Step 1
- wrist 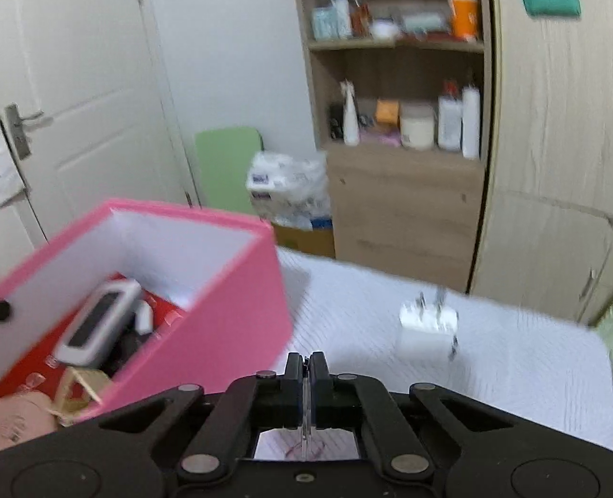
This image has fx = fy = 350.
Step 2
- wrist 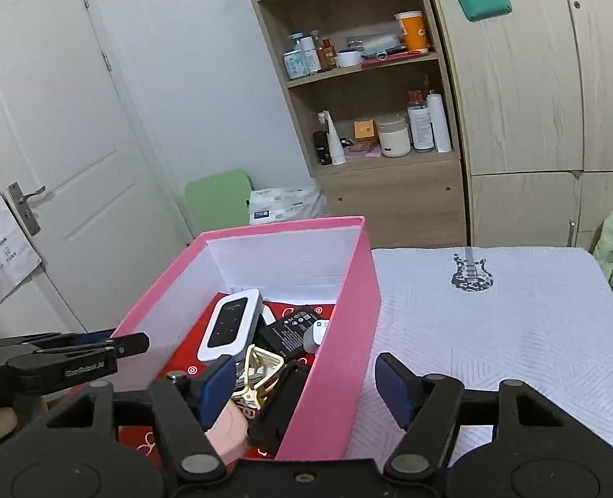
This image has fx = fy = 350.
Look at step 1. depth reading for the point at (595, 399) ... 19.1 centimetres
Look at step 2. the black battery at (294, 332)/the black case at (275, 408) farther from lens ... the black battery
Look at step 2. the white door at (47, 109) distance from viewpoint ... 101.4 centimetres
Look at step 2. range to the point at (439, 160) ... 97.2 centimetres
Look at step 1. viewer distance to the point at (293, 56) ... 116.2 centimetres
